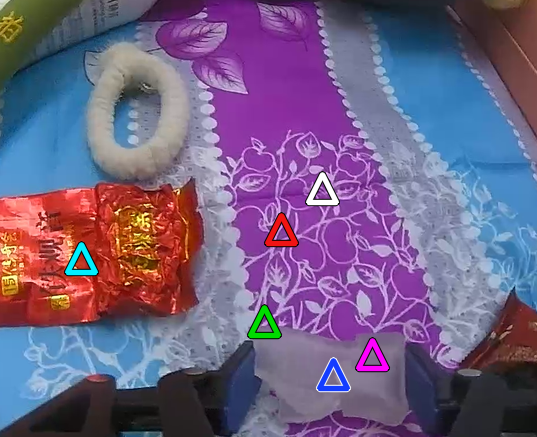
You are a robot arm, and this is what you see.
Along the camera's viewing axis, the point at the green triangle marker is 6.7 inches out.
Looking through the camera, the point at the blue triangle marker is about 5.7 inches away.
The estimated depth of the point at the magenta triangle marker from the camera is 5.7 inches.
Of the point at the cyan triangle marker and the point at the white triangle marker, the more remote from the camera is the point at the white triangle marker.
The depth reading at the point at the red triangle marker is 7.4 inches.
